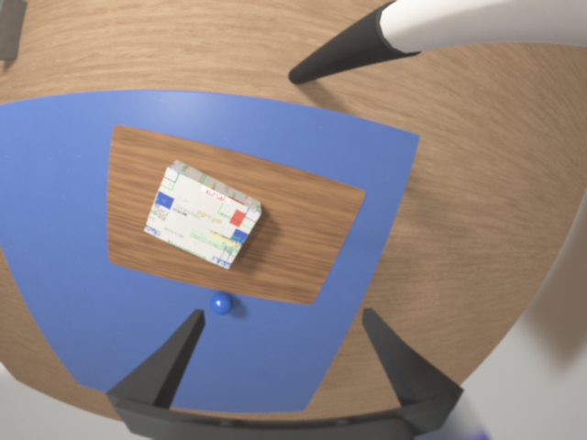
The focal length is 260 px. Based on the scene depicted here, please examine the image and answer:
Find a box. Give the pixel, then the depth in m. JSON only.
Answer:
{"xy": [202, 214], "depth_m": 0.330}

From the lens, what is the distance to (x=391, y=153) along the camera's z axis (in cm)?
37.8

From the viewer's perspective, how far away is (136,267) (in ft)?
1.31

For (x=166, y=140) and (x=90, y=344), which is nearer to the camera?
(x=166, y=140)

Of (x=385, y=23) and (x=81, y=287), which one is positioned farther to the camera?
(x=81, y=287)

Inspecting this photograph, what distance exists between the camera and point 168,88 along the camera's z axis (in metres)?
1.03

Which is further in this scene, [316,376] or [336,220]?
[316,376]

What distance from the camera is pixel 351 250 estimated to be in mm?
450

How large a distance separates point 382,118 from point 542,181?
2.03 metres

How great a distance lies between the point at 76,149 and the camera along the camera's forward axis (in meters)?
0.29

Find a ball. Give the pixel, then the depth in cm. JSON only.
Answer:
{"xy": [221, 303], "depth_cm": 41.2}

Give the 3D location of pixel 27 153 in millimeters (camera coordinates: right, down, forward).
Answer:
(-472, -118, 267)

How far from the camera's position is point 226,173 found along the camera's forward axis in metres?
0.35

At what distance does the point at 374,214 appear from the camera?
0.42 meters

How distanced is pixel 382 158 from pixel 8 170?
2.282ft

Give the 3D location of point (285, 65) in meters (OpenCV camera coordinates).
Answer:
(-0.037, -0.735, 1.071)

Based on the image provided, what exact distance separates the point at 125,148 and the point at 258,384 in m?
0.67

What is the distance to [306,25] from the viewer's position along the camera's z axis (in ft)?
3.24

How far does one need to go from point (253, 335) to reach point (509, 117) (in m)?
2.14
